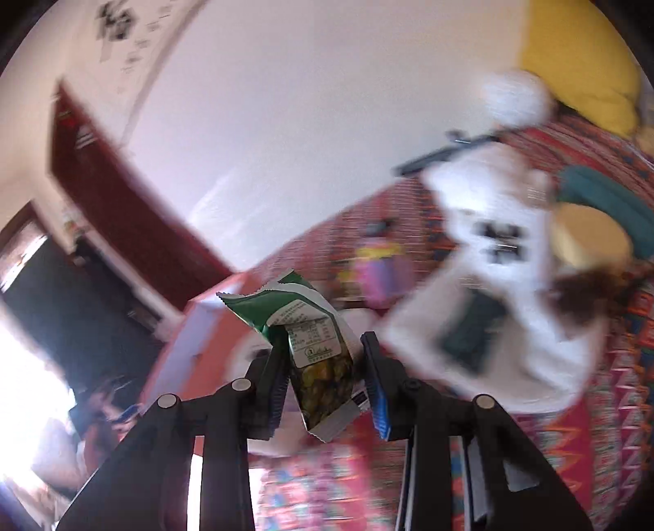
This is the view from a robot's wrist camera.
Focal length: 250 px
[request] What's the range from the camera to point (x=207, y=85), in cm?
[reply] In camera coordinates, point (x=207, y=85) has a depth of 54.4 cm.
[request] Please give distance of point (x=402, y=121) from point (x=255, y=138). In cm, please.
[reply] From point (x=402, y=121) to point (x=255, y=138) it is 41.4 cm.
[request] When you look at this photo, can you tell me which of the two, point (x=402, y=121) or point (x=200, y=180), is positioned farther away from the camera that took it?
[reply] Of point (x=402, y=121) and point (x=200, y=180), the camera is farther from point (x=200, y=180).
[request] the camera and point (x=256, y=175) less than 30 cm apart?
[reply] No.
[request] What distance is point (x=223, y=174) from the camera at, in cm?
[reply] From the viewpoint of this photo, point (x=223, y=174) is 76.1 cm away.
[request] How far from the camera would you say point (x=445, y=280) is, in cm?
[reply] Along the camera's viewing axis, point (x=445, y=280) is 23.1 cm out.
